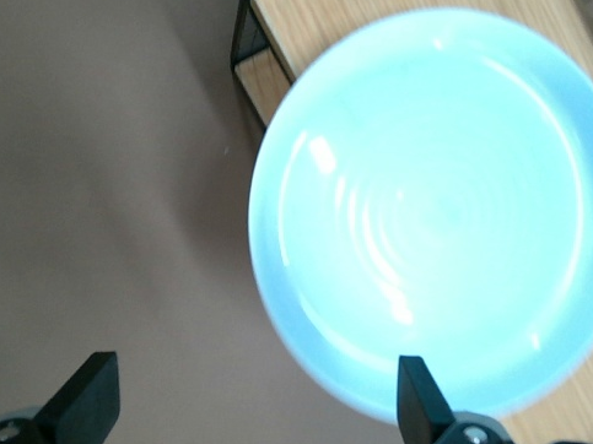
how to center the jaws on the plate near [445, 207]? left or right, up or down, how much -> 0.082 metres right / 0.046 metres up.
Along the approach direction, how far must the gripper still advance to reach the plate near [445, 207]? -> 0.065 metres.
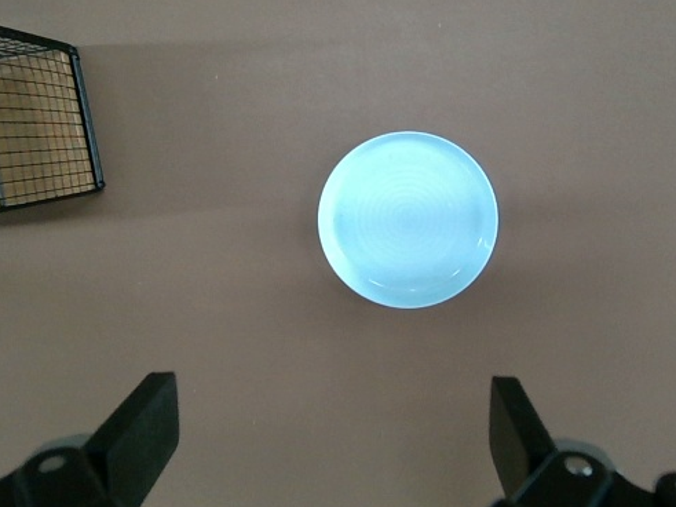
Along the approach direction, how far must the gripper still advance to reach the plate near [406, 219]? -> 0.403 metres.
